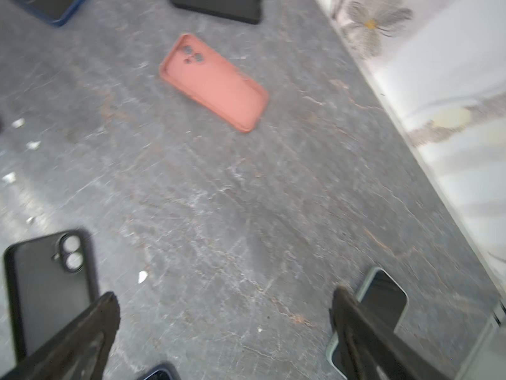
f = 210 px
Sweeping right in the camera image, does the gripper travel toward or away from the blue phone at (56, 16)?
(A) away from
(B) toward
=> A
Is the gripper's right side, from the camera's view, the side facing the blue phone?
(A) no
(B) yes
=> A
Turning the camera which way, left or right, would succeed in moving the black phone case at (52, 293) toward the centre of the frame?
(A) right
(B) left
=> B
